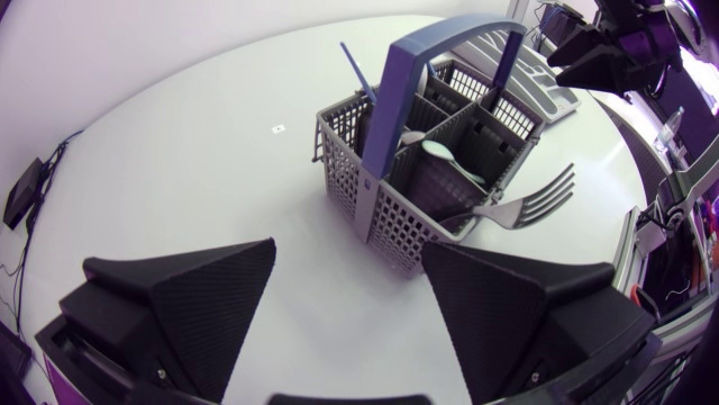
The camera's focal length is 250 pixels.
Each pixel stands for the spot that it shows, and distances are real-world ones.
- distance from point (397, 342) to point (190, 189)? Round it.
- 0.31 m
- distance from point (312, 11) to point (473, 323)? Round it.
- 0.76 m
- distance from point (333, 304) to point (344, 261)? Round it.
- 0.05 m
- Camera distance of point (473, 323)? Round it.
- 0.06 m
